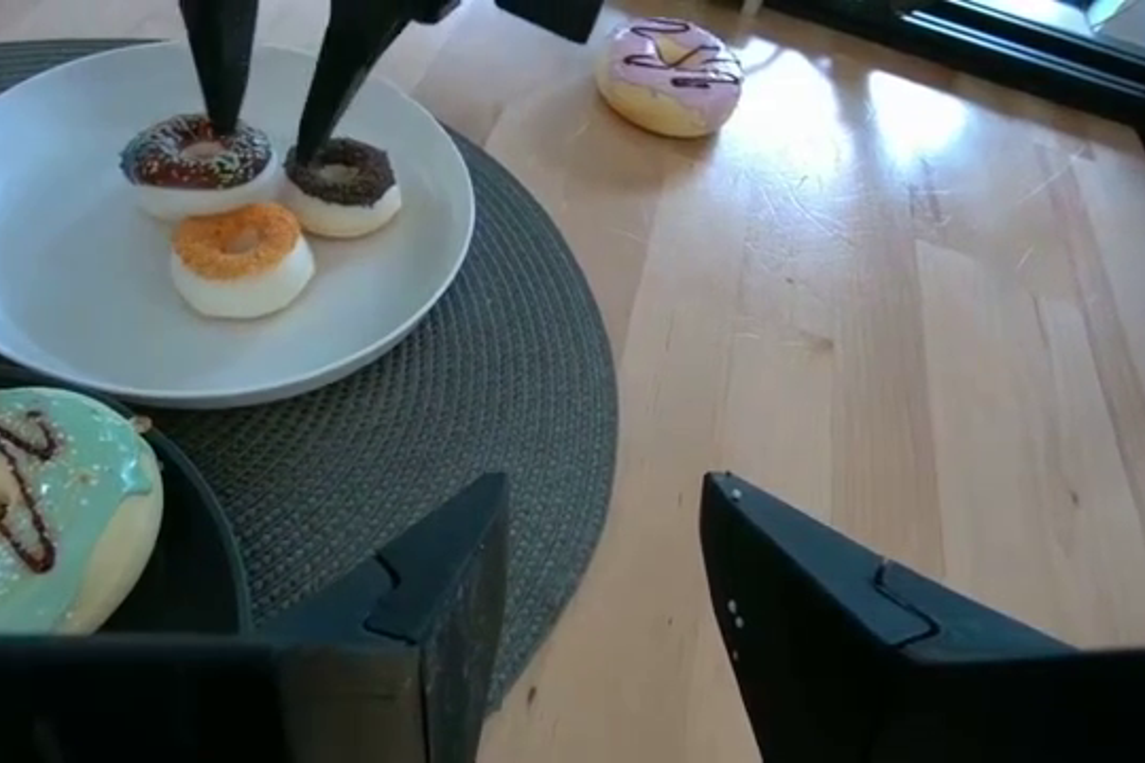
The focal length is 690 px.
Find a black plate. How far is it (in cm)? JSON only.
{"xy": [189, 594], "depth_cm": 18.7}
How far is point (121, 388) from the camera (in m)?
0.21
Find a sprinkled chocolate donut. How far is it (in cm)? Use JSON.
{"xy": [177, 157], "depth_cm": 26.2}
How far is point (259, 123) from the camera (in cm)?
32.0
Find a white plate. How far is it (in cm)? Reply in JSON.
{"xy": [43, 253], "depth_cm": 25.3}
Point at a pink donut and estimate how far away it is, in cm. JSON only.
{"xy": [671, 73], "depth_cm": 37.3}
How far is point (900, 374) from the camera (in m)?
0.32
